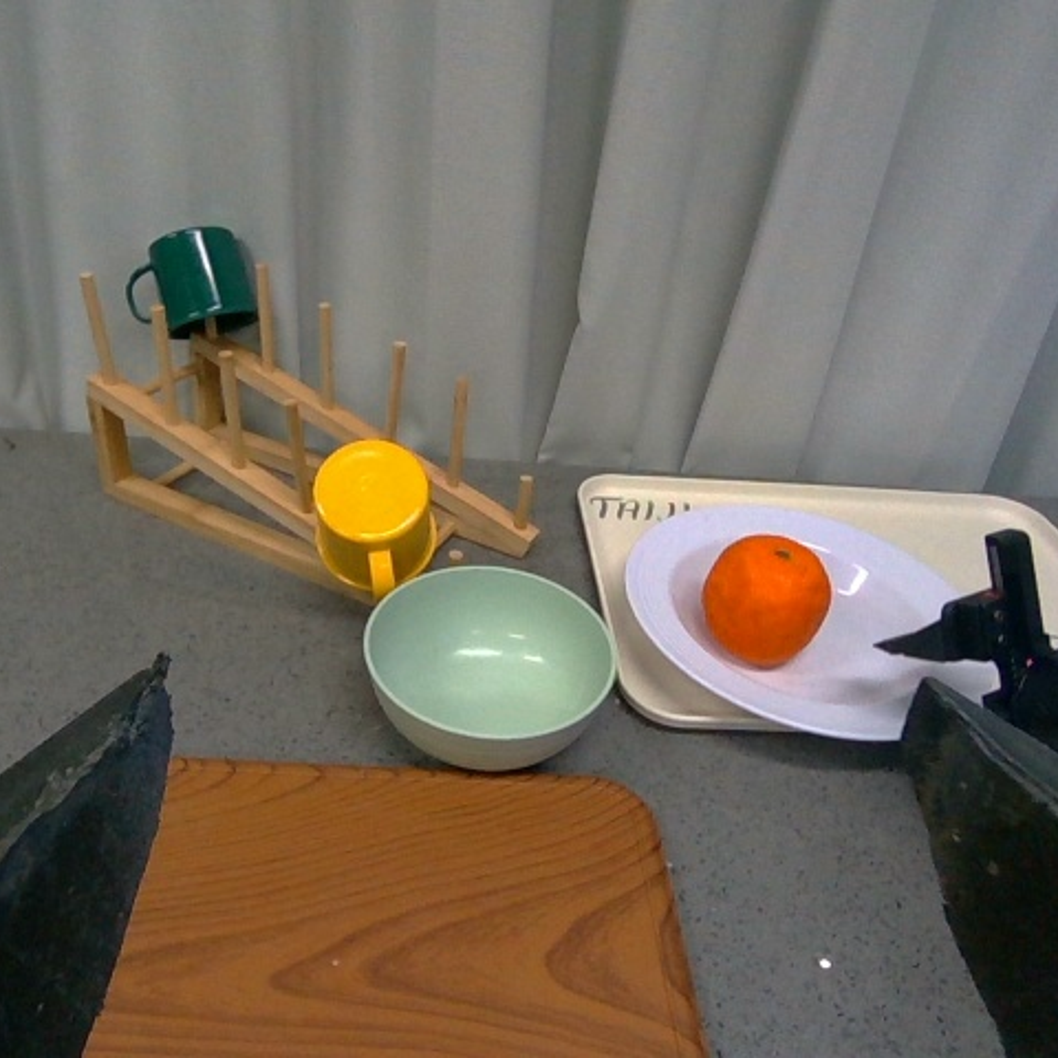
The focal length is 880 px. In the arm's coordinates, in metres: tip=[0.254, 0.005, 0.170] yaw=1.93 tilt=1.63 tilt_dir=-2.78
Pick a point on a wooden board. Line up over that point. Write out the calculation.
Wooden board: pixel (406, 918)
Where the gripper would land: below the image
Gap right in the image ≈ -0.021 m
Gap up in the image ≈ 0.189 m
Image right, in the arm's axes = (cos(yaw), sin(yaw)) = (cos(1.93), sin(1.93)) = (-0.352, 0.936)
Image up, in the arm's axes = (-sin(yaw), cos(yaw)) = (-0.936, -0.352)
Move = gap right * image right + gap up * image up = -0.021 * (-0.352, 0.936) + 0.189 * (-0.936, -0.352) = (-0.170, -0.086) m
Goal = tip + move = (0.254, 0.005) + (-0.170, -0.086) = (0.084, -0.081) m
Distance to move = sqrt((-0.170)^2 + (-0.086)^2) = 0.191 m
Lined up before the move (within 0.02 m)? 0.191 >= 0.02, so no
